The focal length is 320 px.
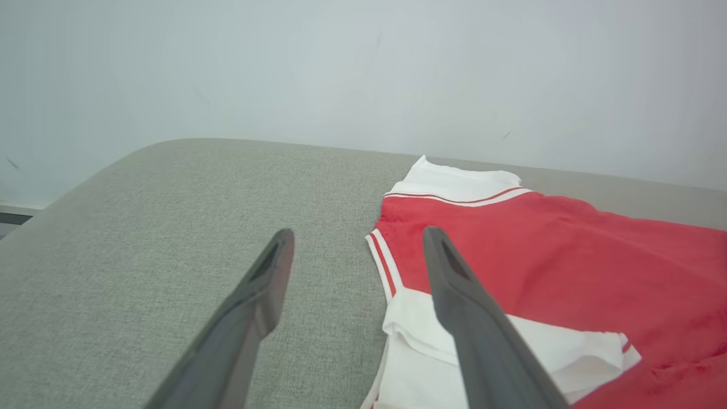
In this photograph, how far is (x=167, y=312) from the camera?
0.197 m

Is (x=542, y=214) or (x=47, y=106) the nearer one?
(x=542, y=214)

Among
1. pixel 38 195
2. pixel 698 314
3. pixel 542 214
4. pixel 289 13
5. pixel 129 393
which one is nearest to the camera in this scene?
pixel 129 393

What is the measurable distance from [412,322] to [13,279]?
0.292 meters

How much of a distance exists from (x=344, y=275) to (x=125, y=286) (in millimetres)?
156

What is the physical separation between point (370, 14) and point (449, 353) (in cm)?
53.9

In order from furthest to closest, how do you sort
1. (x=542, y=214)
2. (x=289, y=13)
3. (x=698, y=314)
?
(x=289, y=13), (x=542, y=214), (x=698, y=314)

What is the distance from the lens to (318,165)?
403mm

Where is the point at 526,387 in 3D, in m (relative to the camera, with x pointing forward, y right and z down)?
(0.059, 0.032, 0.035)

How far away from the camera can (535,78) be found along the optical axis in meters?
0.593

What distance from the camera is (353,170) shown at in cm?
39.6

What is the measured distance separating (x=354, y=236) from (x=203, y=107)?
19.28 inches

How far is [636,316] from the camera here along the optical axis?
221mm

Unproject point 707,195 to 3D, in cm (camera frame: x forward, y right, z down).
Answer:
(46.6, 51.7, -1.4)

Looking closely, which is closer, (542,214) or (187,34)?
(542,214)

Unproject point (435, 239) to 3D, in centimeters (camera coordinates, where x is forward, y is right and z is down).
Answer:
(10.3, 2.3, 1.1)

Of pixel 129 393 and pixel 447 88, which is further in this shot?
pixel 447 88

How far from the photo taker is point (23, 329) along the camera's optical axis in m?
0.180

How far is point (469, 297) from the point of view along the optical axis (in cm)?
8.0

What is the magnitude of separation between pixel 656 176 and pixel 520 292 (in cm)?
70.0

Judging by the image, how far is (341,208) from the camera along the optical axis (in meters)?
0.311

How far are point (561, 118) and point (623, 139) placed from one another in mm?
149

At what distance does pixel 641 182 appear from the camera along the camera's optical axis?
491 mm
